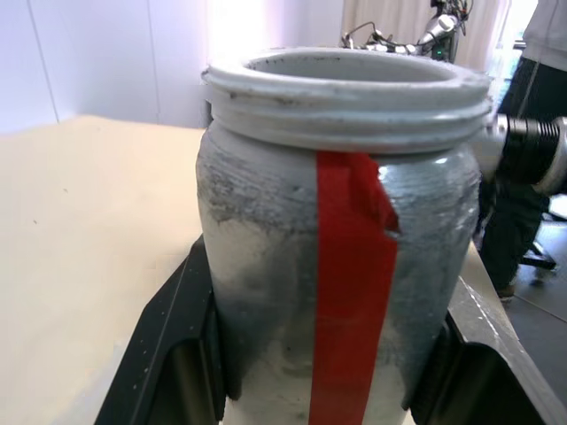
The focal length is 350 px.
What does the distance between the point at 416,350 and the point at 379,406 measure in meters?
0.014

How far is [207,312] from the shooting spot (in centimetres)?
6.2

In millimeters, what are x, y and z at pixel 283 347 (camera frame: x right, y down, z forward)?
(0, 22, 58)

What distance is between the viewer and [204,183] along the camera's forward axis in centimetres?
6.0

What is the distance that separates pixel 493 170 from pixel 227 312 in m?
0.312

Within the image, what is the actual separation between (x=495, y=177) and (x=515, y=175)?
0.048 ft

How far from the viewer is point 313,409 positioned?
0.063 metres

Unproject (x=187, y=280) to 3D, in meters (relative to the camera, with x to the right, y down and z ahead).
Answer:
(-0.019, 0.013, 0.068)

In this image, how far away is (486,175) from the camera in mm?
309

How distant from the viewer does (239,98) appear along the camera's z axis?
0.176ft

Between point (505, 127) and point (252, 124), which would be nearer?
point (252, 124)

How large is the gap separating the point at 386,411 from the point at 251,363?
0.090ft

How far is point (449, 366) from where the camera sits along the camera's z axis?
6.0 cm

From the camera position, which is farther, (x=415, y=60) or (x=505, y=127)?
(x=505, y=127)

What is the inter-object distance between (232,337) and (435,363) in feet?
0.120

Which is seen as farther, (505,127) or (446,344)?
(505,127)

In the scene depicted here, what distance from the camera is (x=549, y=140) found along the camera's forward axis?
0.283 m

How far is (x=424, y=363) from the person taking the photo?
0.207 feet

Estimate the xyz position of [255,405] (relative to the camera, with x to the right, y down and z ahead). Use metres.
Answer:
(-0.005, 0.036, 0.066)

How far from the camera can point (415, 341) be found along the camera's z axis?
0.059 meters

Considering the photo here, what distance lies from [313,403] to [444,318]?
2.8cm
